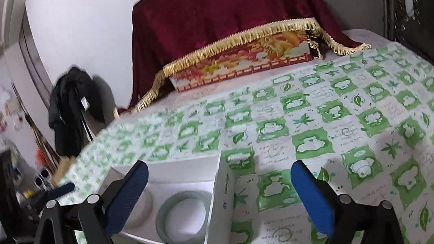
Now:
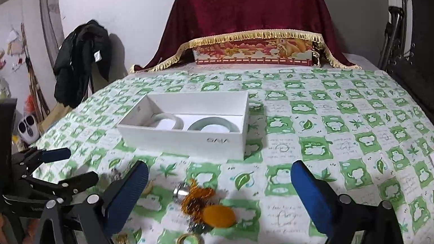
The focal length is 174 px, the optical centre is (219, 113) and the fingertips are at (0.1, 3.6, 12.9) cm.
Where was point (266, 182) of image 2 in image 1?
out of view
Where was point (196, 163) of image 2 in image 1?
out of view
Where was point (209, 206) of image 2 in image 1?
out of view
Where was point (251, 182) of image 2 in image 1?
out of view
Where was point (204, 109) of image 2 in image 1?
[174, 178]
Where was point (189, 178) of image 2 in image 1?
out of view
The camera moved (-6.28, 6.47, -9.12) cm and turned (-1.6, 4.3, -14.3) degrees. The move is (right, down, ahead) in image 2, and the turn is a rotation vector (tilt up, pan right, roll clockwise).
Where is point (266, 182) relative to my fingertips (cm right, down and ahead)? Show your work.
Match in image 1: out of view, so can't triangulate
Depth: about 17.3 cm
Right of the camera: about 5.1 cm
Down from the camera: about 7.4 cm
Offset = (right, down, depth) - fingertips = (5.1, 7.4, 17.3) - (0.1, 3.6, 12.9) = (5.0, 3.8, 4.4) cm
Between the fingers? no
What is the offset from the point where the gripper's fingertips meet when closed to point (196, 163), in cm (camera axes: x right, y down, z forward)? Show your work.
Match in image 1: out of view, so can't triangulate
Depth: about 21.4 cm
Right of the camera: about -2.9 cm
Down from the camera: about 6.3 cm
Offset = (right, down, depth) - fingertips = (-2.9, 6.3, 21.4) - (0.1, 3.6, 12.9) = (-3.0, 2.7, 8.5) cm
Between the fingers? no
